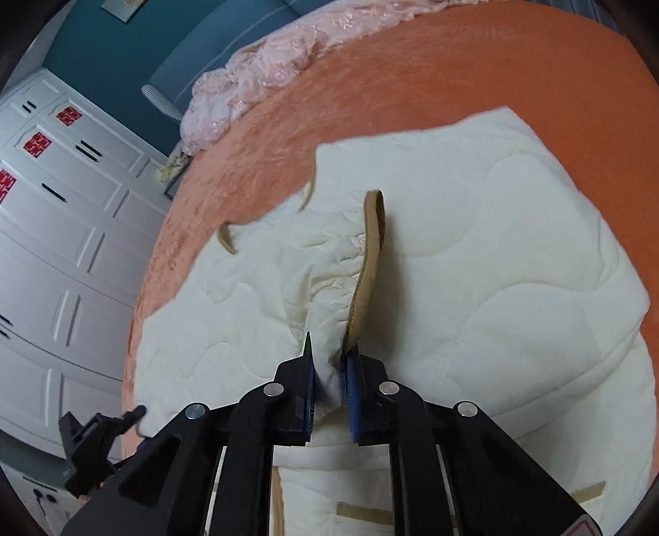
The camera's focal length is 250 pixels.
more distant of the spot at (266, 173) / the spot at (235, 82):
the spot at (235, 82)
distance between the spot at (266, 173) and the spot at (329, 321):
35.9 cm
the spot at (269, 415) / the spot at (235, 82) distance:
118.5 cm
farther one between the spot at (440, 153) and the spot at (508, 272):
the spot at (440, 153)
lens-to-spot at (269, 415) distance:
6.8 cm
